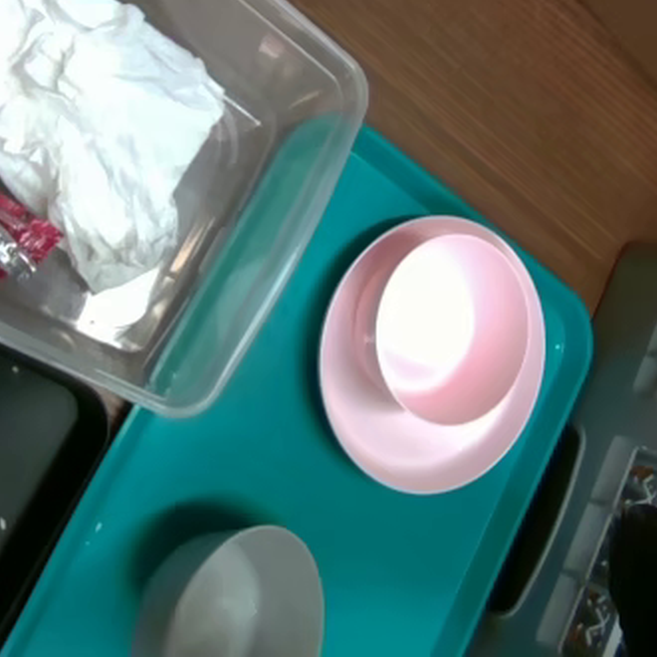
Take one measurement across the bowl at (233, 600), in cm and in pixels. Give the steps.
Physical size ≈ 10.0 cm
Edges: (146, 591), (321, 591)
Apparent size = 321 - 146 = 175 px
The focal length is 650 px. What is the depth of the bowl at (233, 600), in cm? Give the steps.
Distance from the camera = focal length · physical size / apparent size = 650 · 10.0 / 175 = 37.1 cm
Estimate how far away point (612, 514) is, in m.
0.448
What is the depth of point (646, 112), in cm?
54.0
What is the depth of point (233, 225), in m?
0.376
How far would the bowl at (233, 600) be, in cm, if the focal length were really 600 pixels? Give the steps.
Distance from the camera = focal length · physical size / apparent size = 600 · 10.0 / 175 = 34.3 cm
